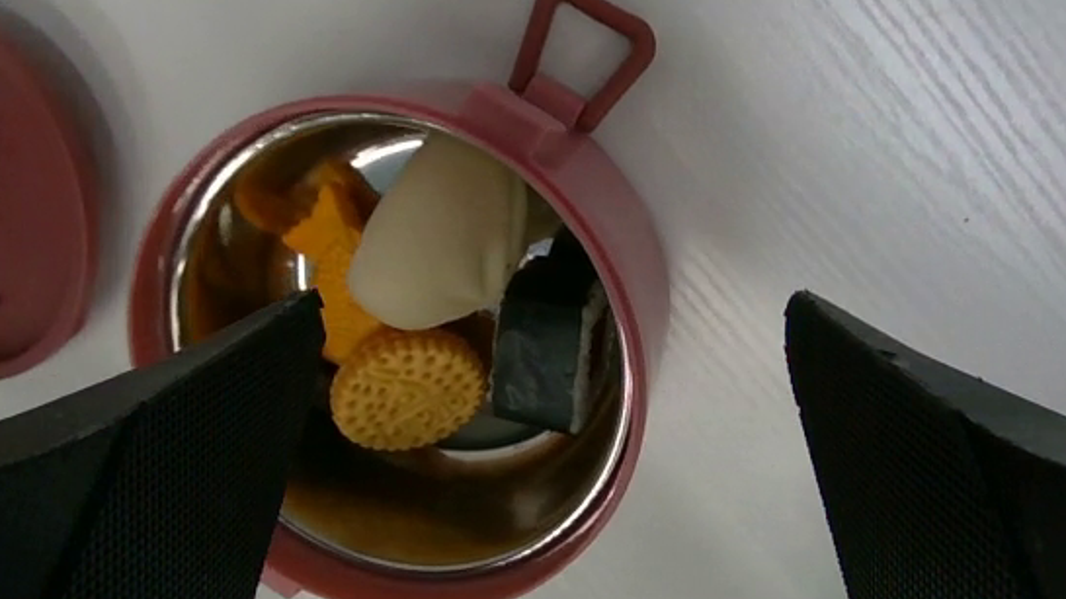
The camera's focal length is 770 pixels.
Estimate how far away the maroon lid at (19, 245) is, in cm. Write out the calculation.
Real size ≈ 12.3 cm
Endpoints: (19, 49), (19, 371)
Size in pixels = 371 − 49 = 322 px
Depth = focal length × real size ÷ size in pixels = 770 × 12.3 ÷ 322 = 29.4 cm
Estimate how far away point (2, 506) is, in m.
0.064
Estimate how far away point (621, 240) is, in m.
0.196
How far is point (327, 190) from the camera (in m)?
0.245
